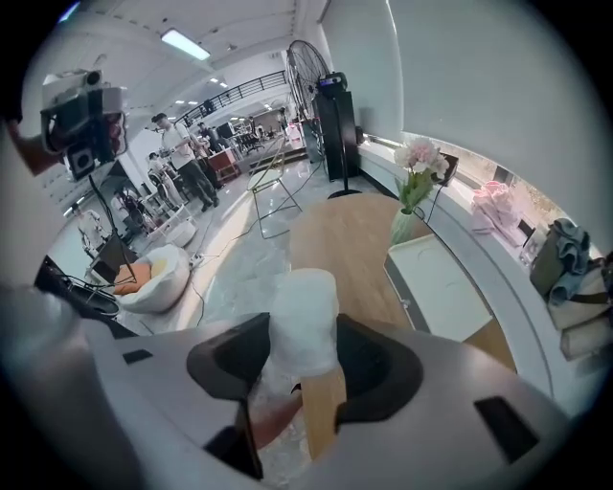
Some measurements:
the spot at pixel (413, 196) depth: 28 centimeters.
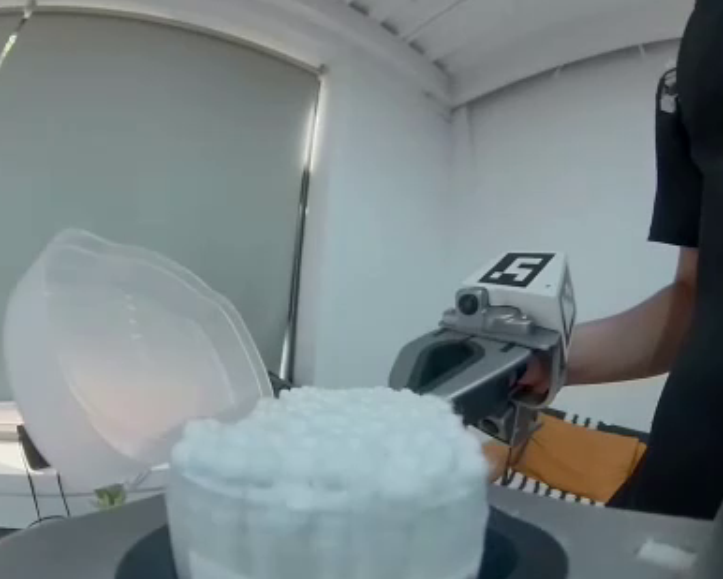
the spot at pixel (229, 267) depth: 135 centimeters.
